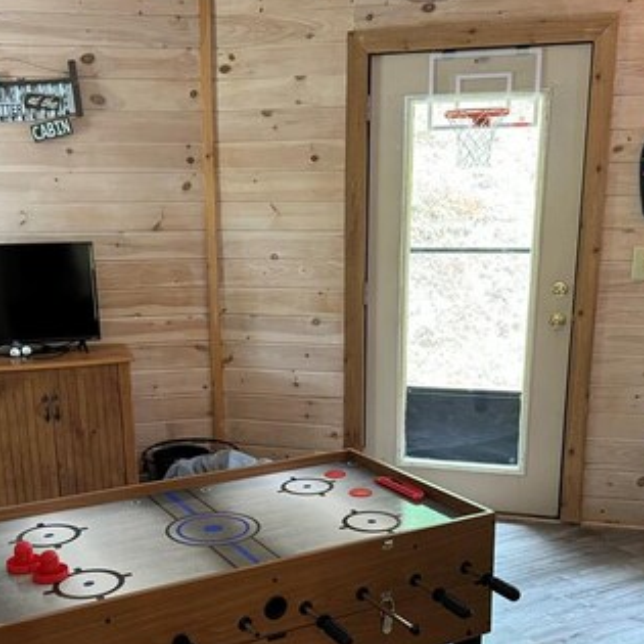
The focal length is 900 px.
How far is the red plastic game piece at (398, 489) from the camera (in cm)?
212.4
